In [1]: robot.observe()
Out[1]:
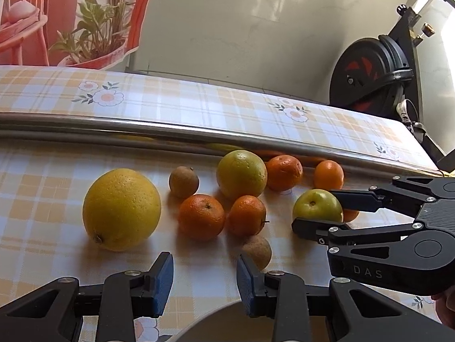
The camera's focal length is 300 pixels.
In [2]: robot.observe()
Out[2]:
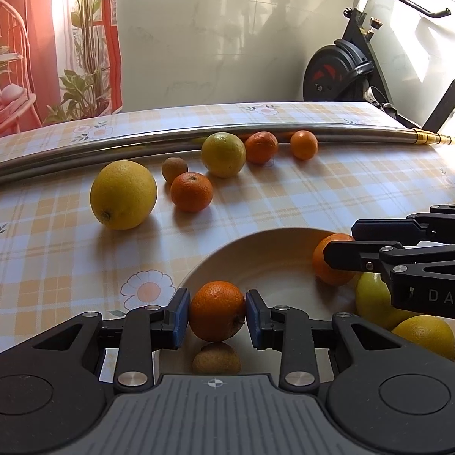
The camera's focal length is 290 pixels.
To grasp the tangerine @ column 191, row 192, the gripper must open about 1.5 inches.
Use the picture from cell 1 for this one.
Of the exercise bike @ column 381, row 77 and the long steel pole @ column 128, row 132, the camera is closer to the long steel pole.
